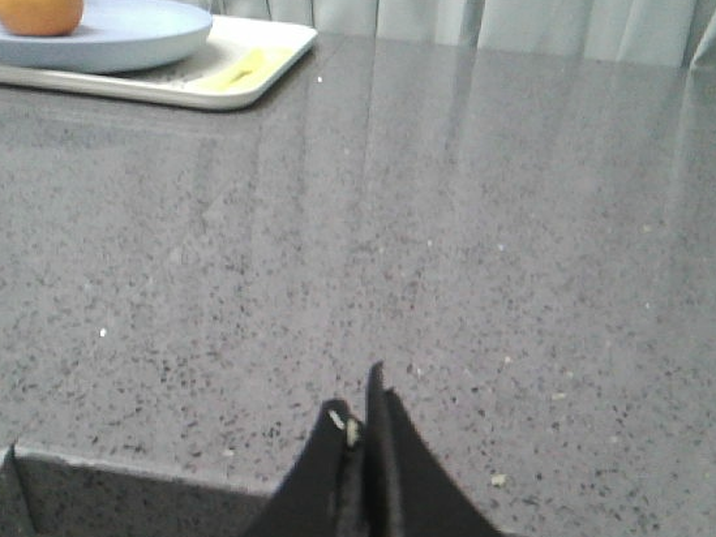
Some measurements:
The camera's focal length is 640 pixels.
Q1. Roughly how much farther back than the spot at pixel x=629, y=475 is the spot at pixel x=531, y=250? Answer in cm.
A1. About 11.9 cm further away.

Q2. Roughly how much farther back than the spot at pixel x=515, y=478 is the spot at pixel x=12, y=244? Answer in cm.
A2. About 9.3 cm further away.

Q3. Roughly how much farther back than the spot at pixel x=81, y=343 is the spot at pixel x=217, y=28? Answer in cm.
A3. About 45.4 cm further away.

